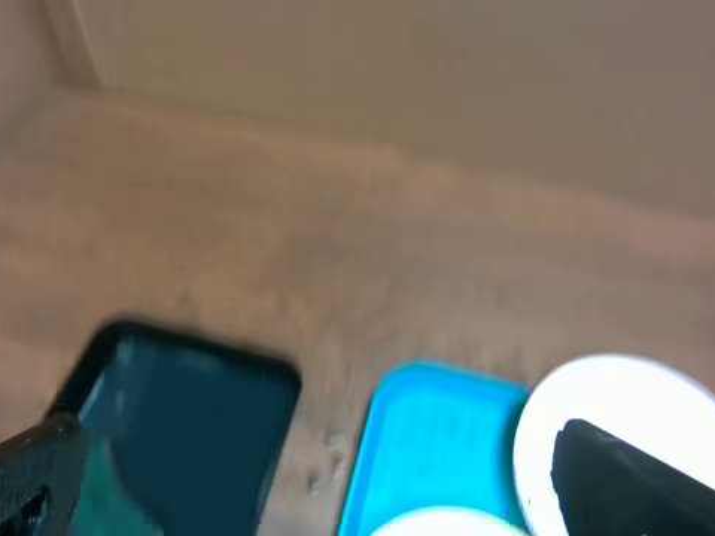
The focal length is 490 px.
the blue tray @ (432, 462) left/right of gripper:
right
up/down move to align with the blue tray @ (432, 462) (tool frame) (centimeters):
24.0 down
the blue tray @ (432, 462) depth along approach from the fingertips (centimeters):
21.2
